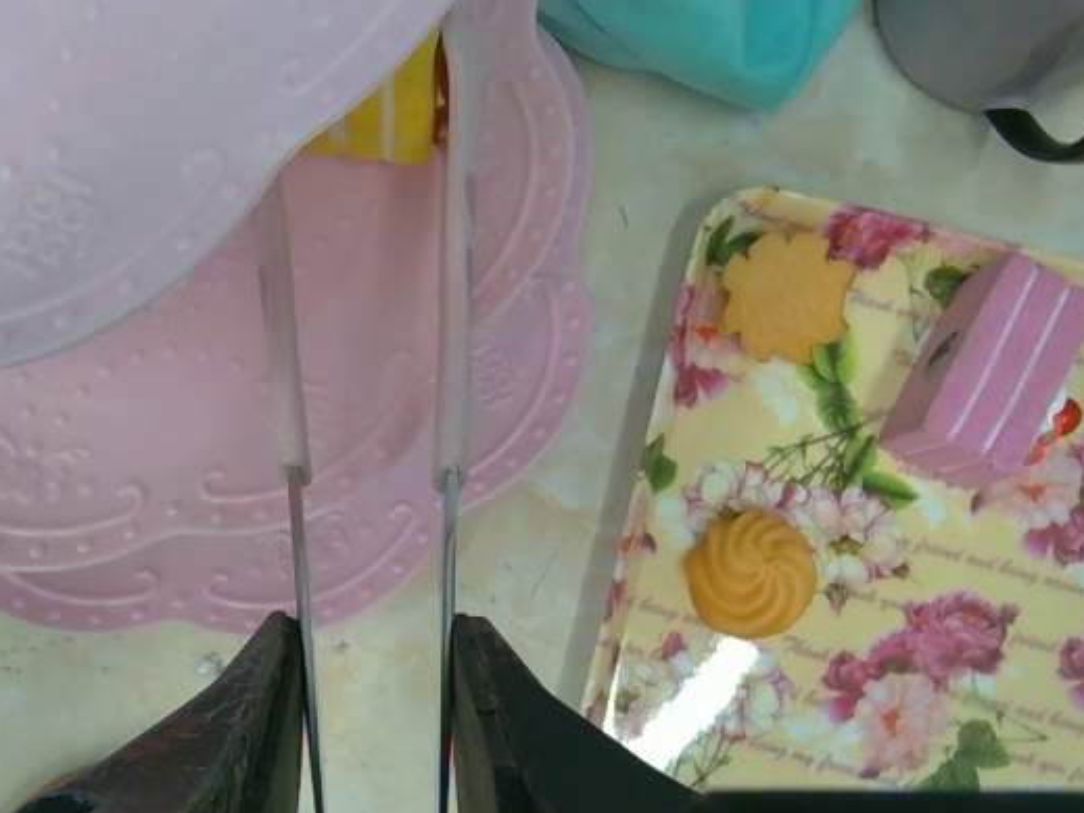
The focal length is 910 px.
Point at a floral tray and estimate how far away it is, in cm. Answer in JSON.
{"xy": [986, 665], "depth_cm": 29.4}
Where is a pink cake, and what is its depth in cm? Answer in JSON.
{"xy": [980, 396], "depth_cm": 27.2}
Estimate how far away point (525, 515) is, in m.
0.303
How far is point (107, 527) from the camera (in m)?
0.193
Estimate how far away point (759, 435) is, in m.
0.299
